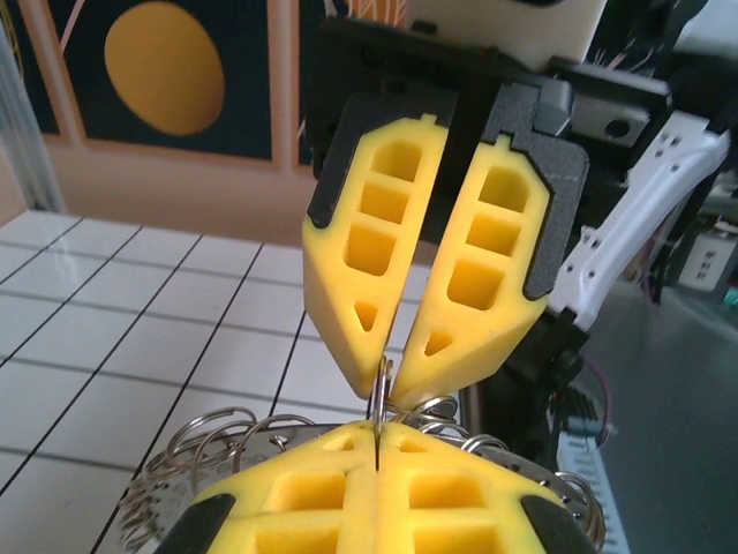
real distance pixel 159,79 to pixel 581,284: 637 mm.
real distance pixel 563,352 to pixel 633,338: 283 mm.
real distance pixel 182,236 to pixel 318,374: 360 mm.
camera depth of pixel 182,236: 724 mm.
sensor-to-pixel 318,374 distance: 521 mm.
excess range of pixel 159,79 relative to pixel 563,352: 262 mm.
